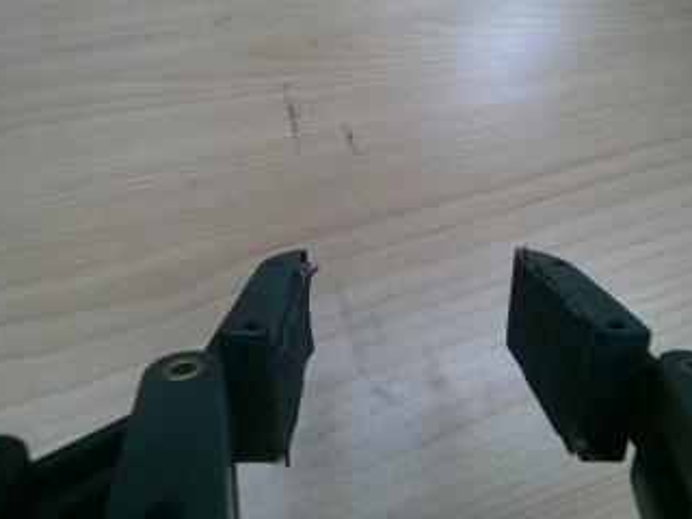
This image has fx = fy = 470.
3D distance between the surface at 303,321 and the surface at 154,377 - 3 cm
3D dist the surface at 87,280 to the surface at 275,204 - 7 cm
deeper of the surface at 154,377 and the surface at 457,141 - the surface at 457,141
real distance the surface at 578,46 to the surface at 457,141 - 9 cm
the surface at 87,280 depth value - 16 cm
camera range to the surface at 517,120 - 20 cm
